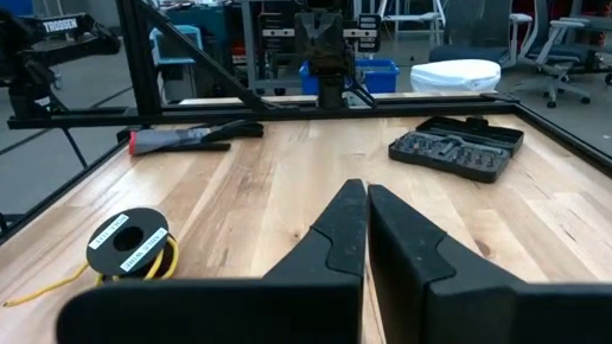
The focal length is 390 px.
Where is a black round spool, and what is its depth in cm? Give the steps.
Position in the image: (110, 249)
Edges: (89, 242), (166, 242)
Size in pixels = 166 − 89 = 77 px
Physical size ≈ 6.7 cm
Distance from the camera = focal length × physical size ÷ size in pixels = 390 × 6.7 ÷ 77 = 33.9 cm
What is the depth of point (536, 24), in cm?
325.3
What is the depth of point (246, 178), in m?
0.531
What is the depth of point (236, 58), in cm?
267.8
